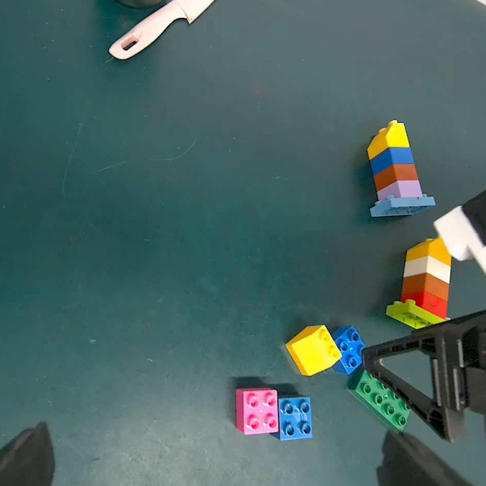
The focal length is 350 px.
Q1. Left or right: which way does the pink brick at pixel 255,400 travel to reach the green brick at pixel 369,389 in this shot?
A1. Right.

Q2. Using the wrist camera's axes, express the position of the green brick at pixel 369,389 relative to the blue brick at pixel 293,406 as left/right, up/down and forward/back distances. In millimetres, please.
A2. Right 77 millimeters / up 6 millimeters / forward 23 millimeters.

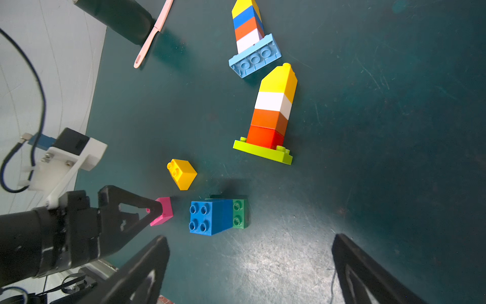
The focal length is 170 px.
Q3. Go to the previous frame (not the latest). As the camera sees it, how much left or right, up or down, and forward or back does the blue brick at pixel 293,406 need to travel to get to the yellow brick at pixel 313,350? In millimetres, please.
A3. Right 20 millimeters / up 44 millimeters / forward 7 millimeters.

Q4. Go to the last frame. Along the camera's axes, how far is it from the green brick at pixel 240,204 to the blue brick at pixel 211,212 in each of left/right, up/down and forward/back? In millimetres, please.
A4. Left 30 millimeters / down 0 millimeters / back 27 millimeters.

